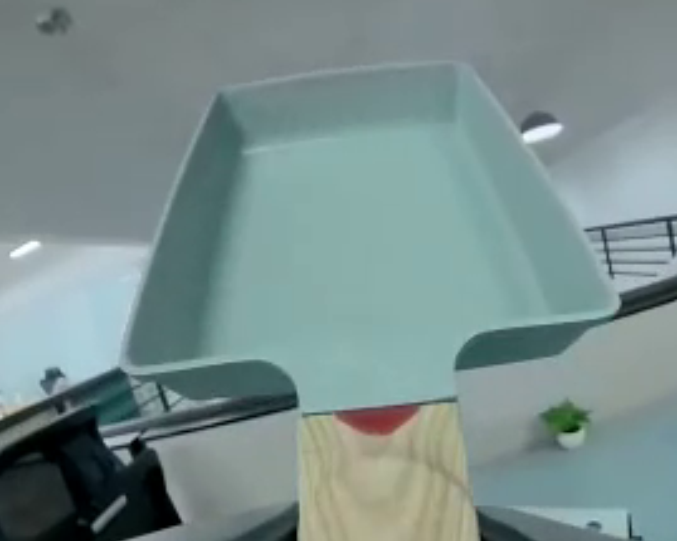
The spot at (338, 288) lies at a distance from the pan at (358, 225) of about 3 centimeters.
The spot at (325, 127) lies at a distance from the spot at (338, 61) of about 418 centimeters.
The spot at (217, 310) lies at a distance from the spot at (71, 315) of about 626 centimeters.
